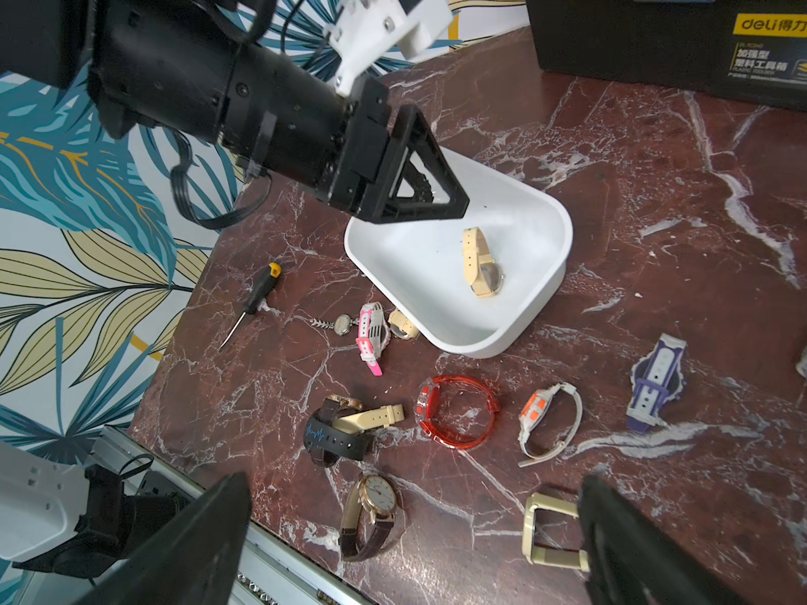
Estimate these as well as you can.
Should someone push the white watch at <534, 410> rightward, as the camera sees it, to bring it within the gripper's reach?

no

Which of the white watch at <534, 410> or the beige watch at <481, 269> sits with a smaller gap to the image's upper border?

the beige watch

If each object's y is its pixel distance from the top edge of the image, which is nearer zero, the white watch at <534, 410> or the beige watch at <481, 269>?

the beige watch

